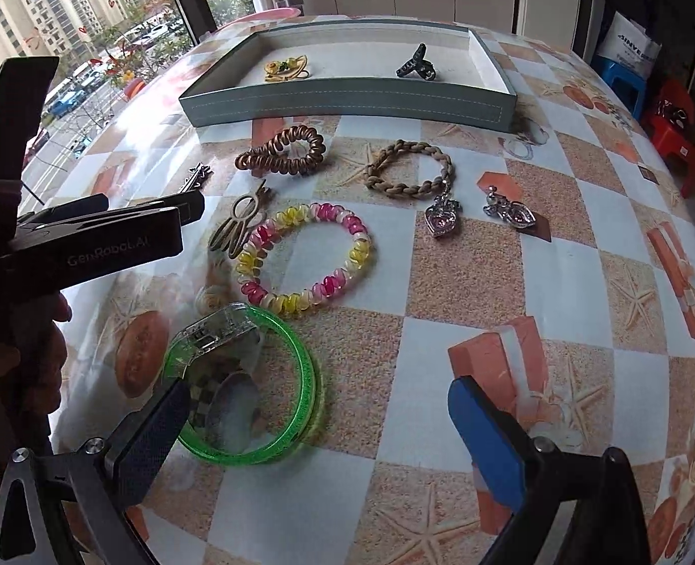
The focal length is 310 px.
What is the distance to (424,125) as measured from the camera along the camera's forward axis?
21.3 cm

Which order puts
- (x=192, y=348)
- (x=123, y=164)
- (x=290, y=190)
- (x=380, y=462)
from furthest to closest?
(x=123, y=164), (x=290, y=190), (x=192, y=348), (x=380, y=462)

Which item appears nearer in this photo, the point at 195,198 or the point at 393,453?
the point at 393,453

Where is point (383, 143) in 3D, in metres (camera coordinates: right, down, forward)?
(0.027, -0.099, 0.204)

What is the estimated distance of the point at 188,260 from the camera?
0.560 feet

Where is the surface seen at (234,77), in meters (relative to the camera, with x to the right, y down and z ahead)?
(-0.127, -0.247, 0.290)

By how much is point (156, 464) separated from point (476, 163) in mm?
237

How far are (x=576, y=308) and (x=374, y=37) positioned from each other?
1.255 feet

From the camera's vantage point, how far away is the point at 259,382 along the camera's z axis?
0.134m

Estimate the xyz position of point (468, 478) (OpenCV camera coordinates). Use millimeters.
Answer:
(54, 83, 105)

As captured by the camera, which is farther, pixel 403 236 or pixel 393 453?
pixel 403 236

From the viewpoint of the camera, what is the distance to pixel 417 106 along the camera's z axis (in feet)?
0.677

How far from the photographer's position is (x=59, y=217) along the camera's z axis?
0.431 ft

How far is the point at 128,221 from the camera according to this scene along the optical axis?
0.313 feet

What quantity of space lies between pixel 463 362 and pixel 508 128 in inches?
7.53

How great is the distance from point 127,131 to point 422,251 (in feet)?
1.160

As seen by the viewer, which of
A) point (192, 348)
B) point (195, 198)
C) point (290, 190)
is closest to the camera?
point (192, 348)

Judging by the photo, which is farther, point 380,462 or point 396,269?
point 396,269

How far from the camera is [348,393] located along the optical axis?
12.8cm

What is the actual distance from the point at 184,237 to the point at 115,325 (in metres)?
0.075

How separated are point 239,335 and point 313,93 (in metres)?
0.189

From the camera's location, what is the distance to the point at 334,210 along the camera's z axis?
0.169 m

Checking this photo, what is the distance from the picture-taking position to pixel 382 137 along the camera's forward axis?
208mm
